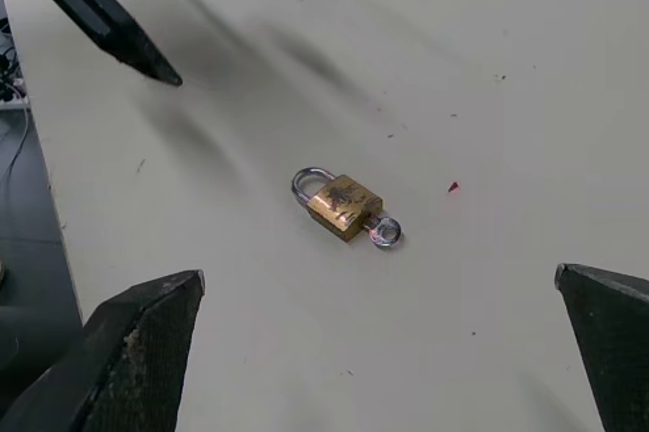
Say the depth of the brass padlock. A rough figure will do. Reply in plain English.
Answer: About 21 cm.
For a 4 cm opening, is the brass padlock narrow enough?
Answer: yes
